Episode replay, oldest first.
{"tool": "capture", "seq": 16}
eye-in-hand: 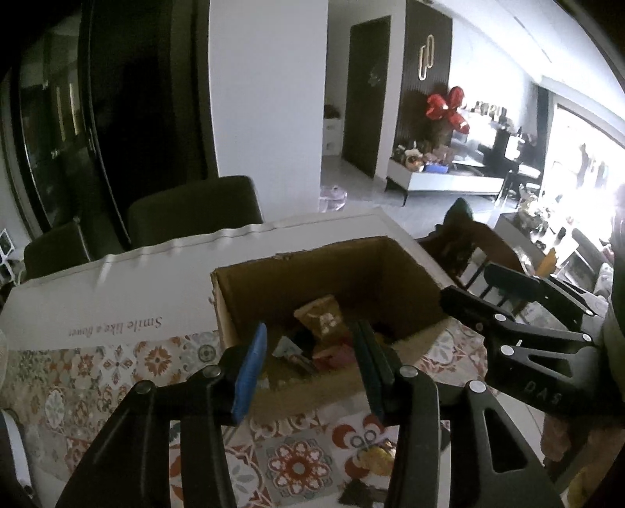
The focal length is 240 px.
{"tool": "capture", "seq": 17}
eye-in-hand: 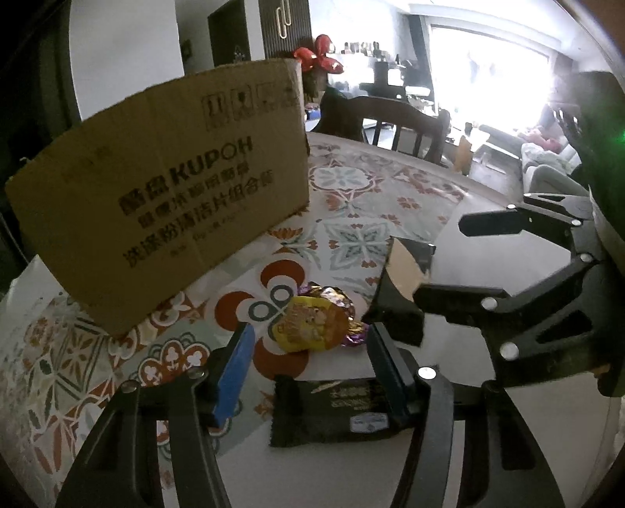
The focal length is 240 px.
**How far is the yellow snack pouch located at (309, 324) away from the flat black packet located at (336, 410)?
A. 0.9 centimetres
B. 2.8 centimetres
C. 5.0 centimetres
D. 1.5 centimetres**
C

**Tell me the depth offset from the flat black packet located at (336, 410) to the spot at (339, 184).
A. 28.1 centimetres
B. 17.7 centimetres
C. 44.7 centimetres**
B

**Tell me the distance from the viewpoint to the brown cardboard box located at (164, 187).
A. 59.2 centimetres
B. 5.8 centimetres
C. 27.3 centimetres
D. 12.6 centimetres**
D

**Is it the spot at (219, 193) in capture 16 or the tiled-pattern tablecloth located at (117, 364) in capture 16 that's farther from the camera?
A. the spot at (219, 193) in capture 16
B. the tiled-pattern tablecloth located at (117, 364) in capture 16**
A

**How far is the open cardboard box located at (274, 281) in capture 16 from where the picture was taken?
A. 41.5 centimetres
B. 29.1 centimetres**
B

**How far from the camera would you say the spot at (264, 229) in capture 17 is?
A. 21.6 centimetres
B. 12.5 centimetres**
A

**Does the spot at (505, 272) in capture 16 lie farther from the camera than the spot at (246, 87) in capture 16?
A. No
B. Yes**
A

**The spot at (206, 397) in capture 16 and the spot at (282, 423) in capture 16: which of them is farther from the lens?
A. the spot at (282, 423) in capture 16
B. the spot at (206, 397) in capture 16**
A

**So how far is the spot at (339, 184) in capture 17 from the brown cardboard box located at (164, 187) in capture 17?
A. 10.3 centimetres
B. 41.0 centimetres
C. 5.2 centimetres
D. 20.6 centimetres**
D

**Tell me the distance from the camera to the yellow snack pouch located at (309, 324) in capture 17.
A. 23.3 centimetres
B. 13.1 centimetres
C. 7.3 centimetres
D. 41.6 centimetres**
B

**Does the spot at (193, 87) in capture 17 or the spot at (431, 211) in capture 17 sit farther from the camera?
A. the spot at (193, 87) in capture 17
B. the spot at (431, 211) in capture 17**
B

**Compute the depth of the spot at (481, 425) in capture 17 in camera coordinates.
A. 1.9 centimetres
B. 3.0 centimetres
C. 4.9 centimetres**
C

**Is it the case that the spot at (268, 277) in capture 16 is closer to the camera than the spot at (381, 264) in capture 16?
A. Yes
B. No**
A

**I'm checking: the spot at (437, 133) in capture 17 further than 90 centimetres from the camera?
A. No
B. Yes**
A

